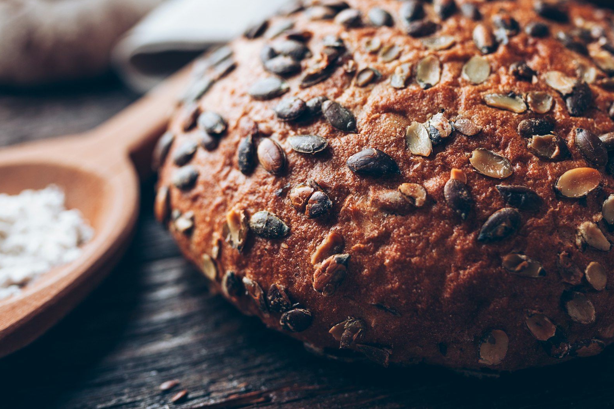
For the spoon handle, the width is 14 mm.
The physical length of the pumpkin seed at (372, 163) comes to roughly 11 mm.
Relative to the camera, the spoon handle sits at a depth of 223 mm.
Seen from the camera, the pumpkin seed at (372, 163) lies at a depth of 146 mm.
